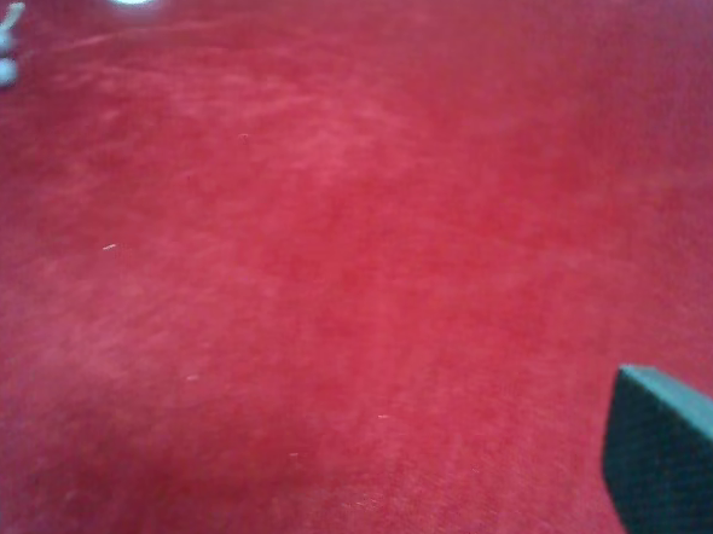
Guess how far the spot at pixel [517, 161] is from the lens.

0.468 meters

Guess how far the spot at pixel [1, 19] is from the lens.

0.569 meters

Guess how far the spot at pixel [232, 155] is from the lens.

0.481 meters

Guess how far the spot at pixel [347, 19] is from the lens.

0.553 meters

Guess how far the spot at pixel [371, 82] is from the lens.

0.513 meters

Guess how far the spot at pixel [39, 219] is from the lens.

0.458 meters

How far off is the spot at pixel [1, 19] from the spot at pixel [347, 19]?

0.263 meters

